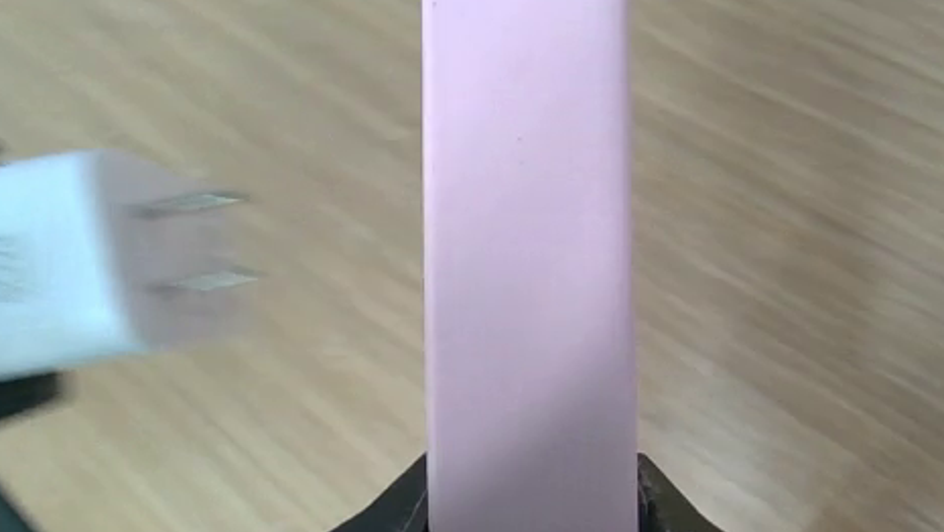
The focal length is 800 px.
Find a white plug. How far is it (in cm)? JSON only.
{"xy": [51, 262], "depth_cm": 11.8}
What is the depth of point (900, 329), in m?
0.227
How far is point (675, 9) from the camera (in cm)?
25.1
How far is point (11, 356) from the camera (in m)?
0.123
